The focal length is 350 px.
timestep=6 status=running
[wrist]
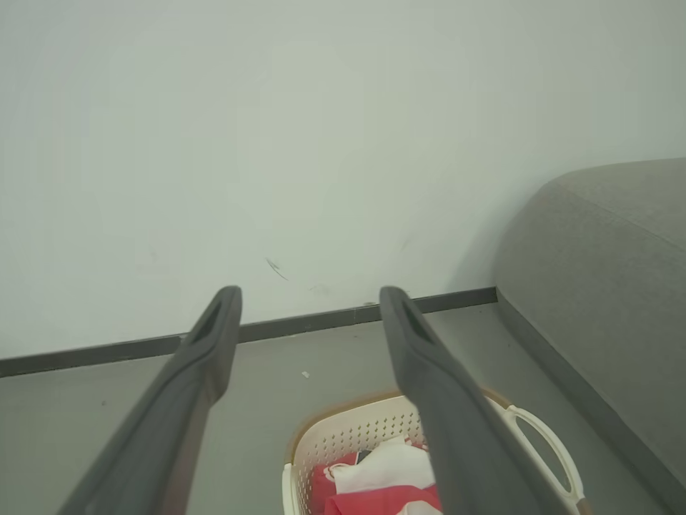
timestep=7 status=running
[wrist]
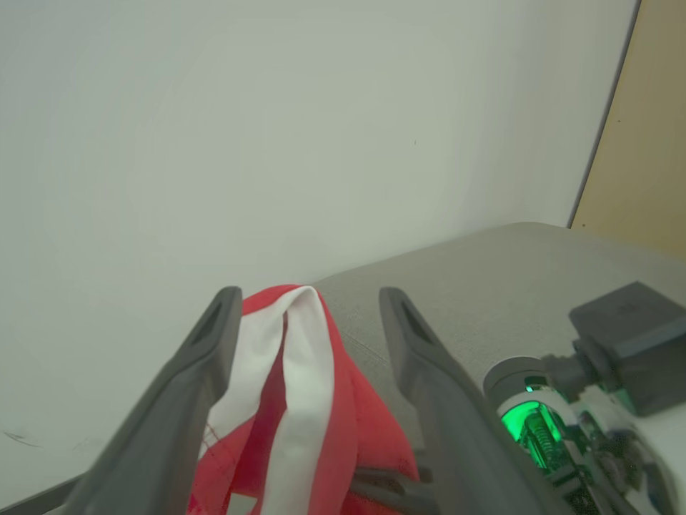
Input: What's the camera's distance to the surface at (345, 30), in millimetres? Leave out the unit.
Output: 556
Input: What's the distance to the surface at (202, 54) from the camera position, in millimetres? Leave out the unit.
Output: 436
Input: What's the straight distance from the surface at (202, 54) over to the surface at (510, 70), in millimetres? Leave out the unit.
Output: 809
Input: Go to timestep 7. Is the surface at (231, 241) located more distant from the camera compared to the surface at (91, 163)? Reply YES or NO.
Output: YES
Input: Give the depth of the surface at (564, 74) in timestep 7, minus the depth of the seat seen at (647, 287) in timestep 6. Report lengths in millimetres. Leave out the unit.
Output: 686
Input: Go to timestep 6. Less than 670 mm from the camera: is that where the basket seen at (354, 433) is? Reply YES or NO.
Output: YES
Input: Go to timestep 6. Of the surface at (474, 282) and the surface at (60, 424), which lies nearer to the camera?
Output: surface at (60, 424)
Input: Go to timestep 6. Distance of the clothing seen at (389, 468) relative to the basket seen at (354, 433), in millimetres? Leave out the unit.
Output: 56
